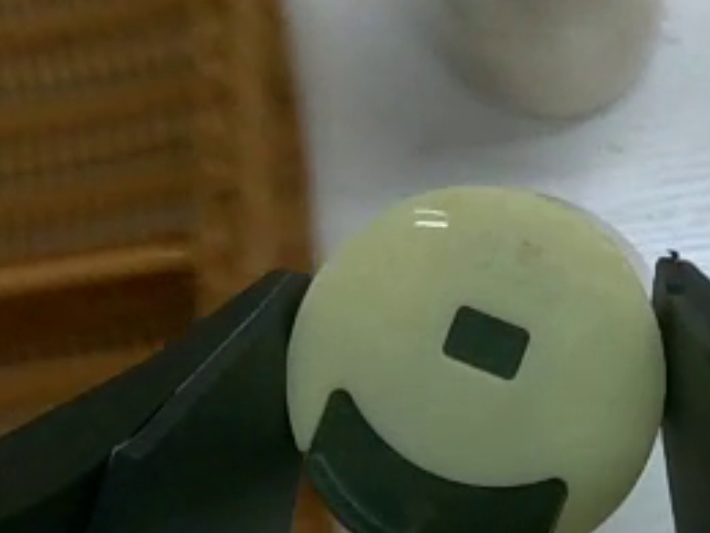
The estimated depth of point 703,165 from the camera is 28 centimeters.
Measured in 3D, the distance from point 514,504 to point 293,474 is 3 centimeters.
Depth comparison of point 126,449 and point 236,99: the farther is point 236,99.
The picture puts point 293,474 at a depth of 13 centimeters.
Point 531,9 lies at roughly 23 centimeters from the camera.
